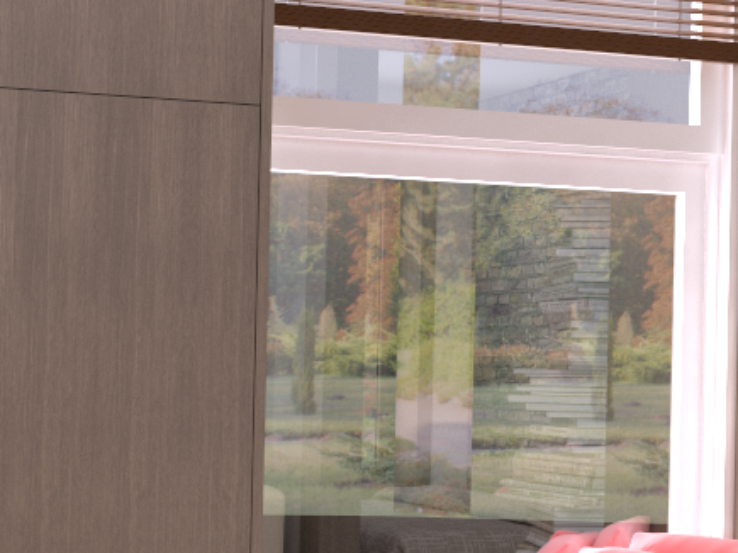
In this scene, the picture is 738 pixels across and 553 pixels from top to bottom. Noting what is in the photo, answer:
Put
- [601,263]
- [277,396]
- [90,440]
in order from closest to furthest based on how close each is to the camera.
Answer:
[90,440], [277,396], [601,263]

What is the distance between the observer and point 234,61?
3.12 meters

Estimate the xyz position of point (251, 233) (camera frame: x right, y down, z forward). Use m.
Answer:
(-0.24, -0.09, 3.11)

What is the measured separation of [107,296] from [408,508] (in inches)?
48.1

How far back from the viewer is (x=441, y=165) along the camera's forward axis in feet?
13.0

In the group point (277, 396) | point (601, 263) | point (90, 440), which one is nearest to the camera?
point (90, 440)

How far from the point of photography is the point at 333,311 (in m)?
3.89

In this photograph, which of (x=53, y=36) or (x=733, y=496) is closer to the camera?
(x=53, y=36)

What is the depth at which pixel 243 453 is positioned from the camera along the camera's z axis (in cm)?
308

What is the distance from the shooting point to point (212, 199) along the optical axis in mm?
3095

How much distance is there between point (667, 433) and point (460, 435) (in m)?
0.60

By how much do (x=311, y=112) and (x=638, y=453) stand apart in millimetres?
1285

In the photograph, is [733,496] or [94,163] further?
[733,496]

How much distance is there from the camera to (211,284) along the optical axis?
10.1 ft

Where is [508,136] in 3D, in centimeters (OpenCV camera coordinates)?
(36, -36, 395)

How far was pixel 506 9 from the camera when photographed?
4.00 m

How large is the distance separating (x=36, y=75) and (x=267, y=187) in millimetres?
511

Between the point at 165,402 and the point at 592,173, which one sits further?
the point at 592,173

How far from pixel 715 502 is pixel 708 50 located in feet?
3.98

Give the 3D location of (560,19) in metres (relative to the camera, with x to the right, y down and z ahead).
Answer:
(0.50, -0.67, 3.96)

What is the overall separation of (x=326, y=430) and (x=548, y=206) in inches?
33.6

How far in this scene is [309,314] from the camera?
3.87m

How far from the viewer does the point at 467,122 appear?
393cm
